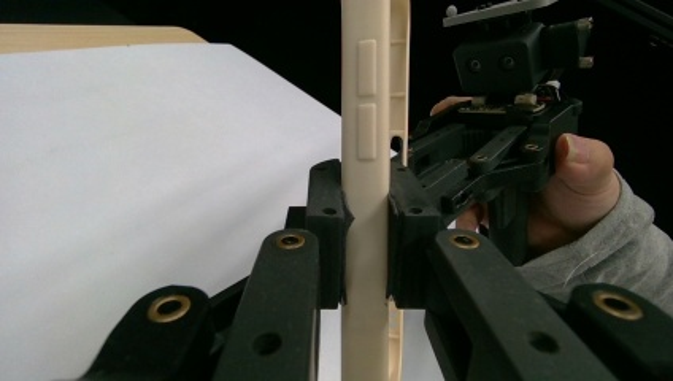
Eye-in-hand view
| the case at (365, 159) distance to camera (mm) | 92 |
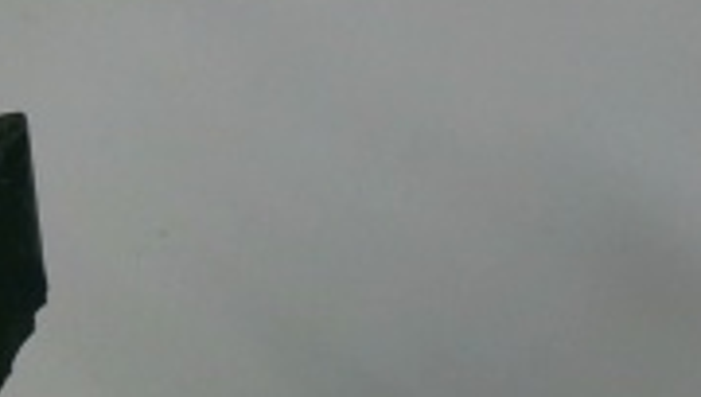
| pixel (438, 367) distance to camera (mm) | 182 |
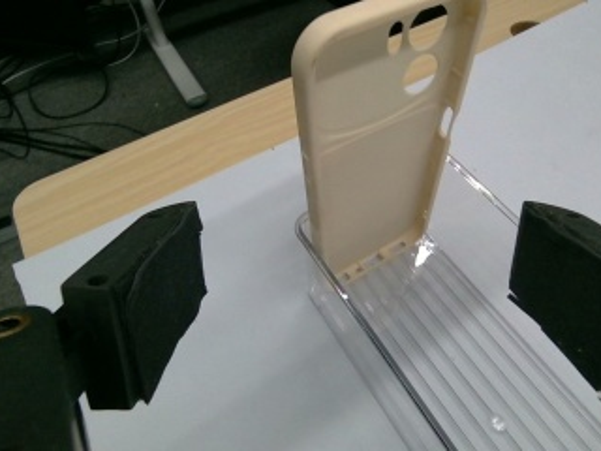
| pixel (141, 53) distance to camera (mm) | 1574 |
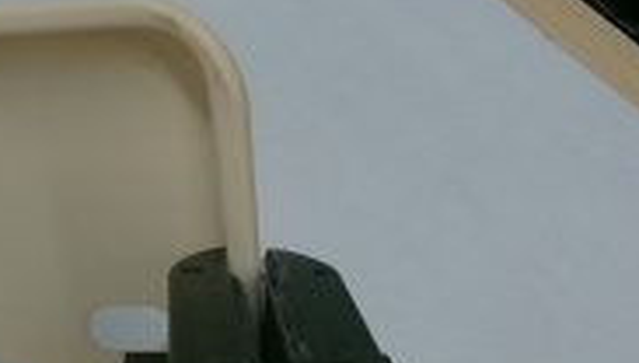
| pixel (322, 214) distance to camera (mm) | 286 |
